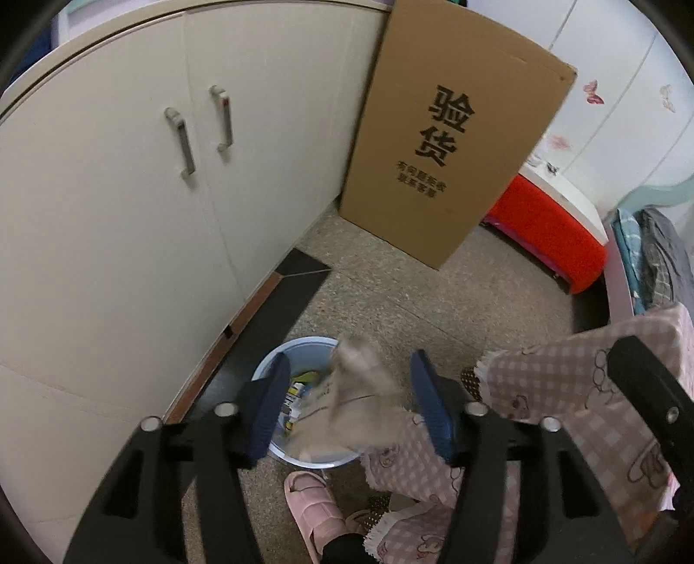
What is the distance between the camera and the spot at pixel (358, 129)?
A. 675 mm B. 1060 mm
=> A.
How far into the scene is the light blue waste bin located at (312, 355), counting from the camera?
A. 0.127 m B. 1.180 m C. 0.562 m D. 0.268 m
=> C.
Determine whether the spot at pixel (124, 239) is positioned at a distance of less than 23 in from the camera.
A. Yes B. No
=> A.
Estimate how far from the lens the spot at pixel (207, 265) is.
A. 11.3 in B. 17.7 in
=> B.
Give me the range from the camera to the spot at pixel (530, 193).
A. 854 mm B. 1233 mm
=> A.
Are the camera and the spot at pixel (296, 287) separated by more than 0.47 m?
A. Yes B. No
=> A.
